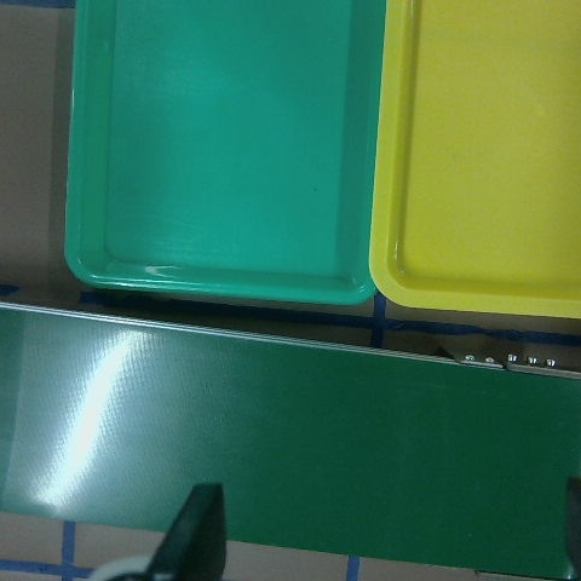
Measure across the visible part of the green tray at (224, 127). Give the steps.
Physical size ≈ 23.8 cm
Edges: (71, 140), (374, 152)
Apparent size = √((374 - 71)² + (152 - 140)²) = 303 px
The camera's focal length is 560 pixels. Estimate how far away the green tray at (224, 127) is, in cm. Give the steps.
Depth = focal length × physical size / apparent size = 560 × 23.8 / 303 = 44.0 cm
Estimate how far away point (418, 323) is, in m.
0.473
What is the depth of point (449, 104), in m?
0.461
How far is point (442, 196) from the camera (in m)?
0.466
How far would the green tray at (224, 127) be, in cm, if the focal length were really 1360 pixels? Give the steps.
Depth = focal length × physical size / apparent size = 1360 × 23.8 / 303 = 106.8 cm
